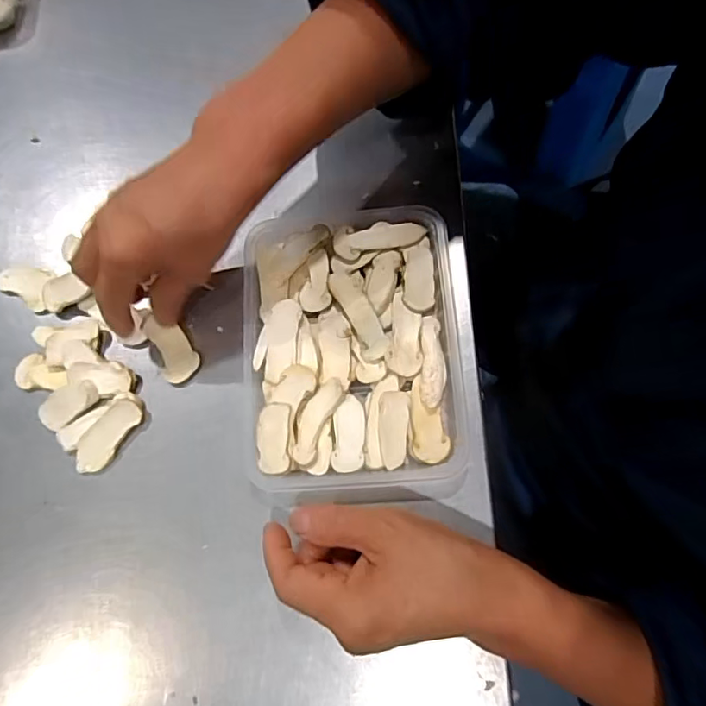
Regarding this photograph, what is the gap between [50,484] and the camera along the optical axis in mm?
353

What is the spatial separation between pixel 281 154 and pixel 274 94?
30 millimetres

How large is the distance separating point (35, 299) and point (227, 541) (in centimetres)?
22.4

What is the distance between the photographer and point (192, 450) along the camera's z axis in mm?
352

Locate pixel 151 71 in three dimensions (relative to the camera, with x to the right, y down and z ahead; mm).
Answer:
(-174, -243, 459)

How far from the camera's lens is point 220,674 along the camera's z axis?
30.7 cm

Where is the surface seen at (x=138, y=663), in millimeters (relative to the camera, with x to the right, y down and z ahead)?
(-126, 182, 312)

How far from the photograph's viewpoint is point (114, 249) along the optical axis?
0.29 meters

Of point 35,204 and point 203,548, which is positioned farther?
point 35,204

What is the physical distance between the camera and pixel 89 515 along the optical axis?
0.34m

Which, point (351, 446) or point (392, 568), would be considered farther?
point (351, 446)

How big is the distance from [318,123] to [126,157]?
211 millimetres

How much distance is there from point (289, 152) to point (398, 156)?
12.8 cm

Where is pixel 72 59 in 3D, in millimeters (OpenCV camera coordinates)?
(-239, -250, 453)

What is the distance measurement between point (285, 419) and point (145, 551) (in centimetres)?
12.2

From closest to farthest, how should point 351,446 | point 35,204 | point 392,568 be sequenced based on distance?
point 392,568
point 351,446
point 35,204

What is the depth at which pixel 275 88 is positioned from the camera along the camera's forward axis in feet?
0.94

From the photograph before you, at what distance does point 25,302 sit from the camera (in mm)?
386

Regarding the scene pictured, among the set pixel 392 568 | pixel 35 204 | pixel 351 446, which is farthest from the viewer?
pixel 35 204

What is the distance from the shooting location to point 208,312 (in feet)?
1.24

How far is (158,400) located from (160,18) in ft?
1.13

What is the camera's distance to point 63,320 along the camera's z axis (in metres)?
0.38

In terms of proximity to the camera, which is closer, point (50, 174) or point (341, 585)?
point (341, 585)
